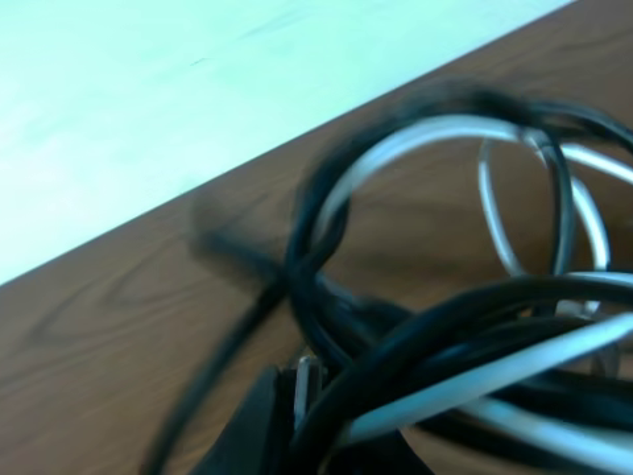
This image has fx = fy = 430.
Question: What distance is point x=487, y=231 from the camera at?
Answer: Point x=487, y=231 is at a depth of 40.3 centimetres.

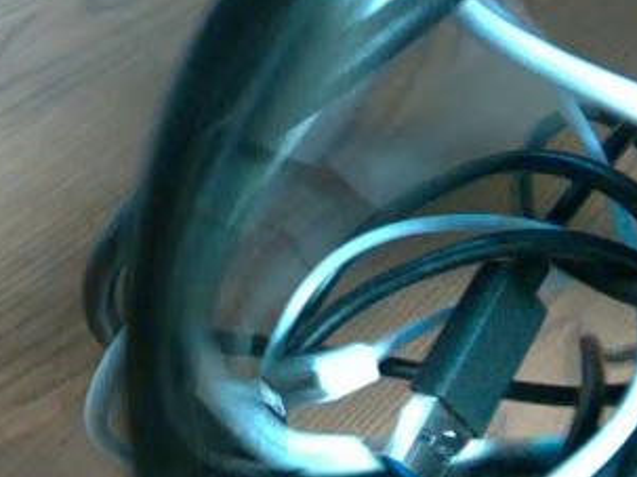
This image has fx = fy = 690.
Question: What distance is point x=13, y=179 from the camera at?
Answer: Point x=13, y=179 is at a depth of 45.2 centimetres.

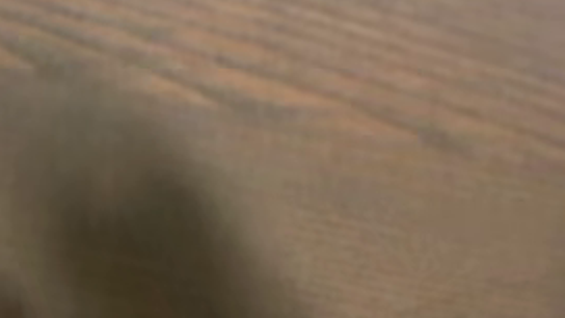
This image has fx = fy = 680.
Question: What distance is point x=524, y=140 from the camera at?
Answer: Point x=524, y=140 is at a depth of 31.5 centimetres.

